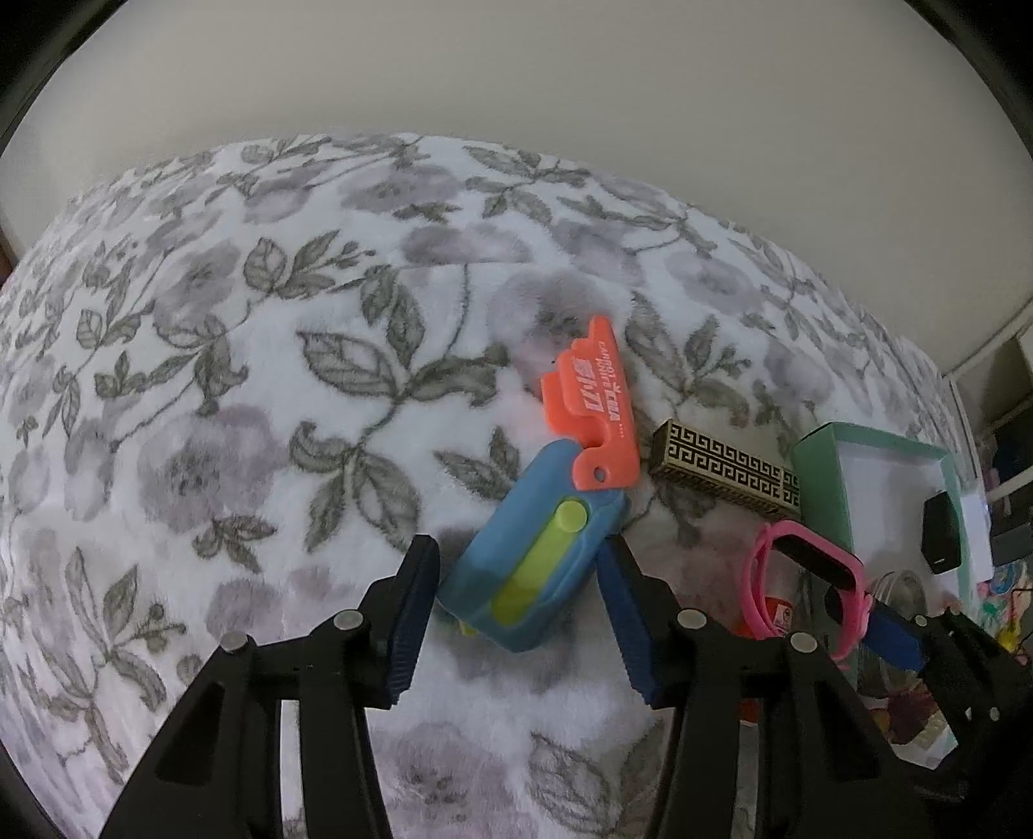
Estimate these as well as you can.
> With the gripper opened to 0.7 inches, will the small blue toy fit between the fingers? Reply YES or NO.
NO
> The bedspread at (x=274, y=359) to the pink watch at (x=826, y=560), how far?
It comes to 9 inches.
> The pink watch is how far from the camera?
About 4 inches.
